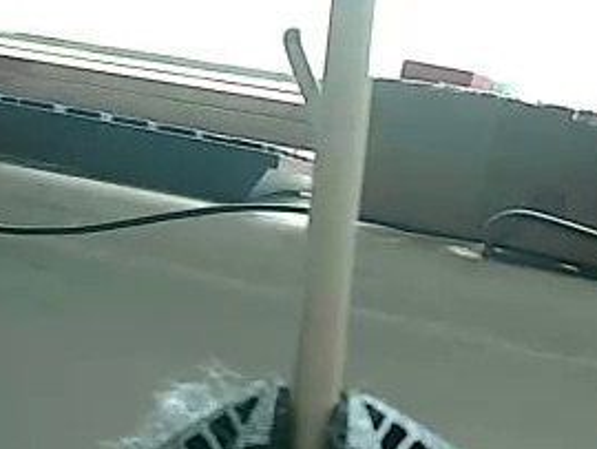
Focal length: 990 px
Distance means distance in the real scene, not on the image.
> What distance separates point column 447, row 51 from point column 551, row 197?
approximately 0.439 meters
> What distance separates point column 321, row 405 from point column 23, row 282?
approximately 0.322 meters
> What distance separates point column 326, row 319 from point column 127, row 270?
approximately 0.293 meters
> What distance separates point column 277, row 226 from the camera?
approximately 0.358 meters
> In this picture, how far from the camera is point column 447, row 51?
approximately 0.749 meters
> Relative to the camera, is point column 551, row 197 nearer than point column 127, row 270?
yes
